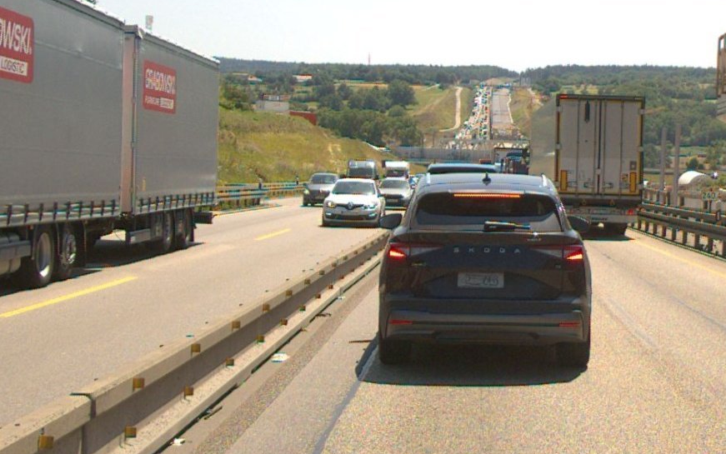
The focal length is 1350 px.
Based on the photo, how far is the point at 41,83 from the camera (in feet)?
62.3

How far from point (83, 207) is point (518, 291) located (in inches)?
465

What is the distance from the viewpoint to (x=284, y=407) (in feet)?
31.0

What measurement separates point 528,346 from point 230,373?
7.57 feet

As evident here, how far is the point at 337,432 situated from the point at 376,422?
1.75 feet

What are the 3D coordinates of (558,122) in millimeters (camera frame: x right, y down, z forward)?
(5629, -2877, 38454)

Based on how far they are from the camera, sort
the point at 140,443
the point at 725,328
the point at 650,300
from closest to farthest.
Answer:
1. the point at 140,443
2. the point at 725,328
3. the point at 650,300

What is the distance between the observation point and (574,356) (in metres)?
10.9

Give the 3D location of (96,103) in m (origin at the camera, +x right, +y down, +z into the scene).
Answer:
(-4.13, -1.83, 21.48)

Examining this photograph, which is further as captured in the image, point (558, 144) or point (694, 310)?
point (558, 144)

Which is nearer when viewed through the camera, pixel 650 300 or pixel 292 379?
pixel 292 379

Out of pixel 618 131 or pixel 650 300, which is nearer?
pixel 650 300

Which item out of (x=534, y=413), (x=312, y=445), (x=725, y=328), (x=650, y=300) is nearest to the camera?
(x=312, y=445)

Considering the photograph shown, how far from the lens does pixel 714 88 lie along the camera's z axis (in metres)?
46.8

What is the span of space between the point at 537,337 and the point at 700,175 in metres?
24.5

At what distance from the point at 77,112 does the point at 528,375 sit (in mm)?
11321

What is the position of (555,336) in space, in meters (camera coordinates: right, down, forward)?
(1.50, 0.81, 10.40)

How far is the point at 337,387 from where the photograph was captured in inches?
403

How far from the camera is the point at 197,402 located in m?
8.80

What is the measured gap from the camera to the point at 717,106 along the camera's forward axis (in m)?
47.2

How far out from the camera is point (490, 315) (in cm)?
1037

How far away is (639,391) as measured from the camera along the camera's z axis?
33.3ft

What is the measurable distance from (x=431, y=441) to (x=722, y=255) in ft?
76.0
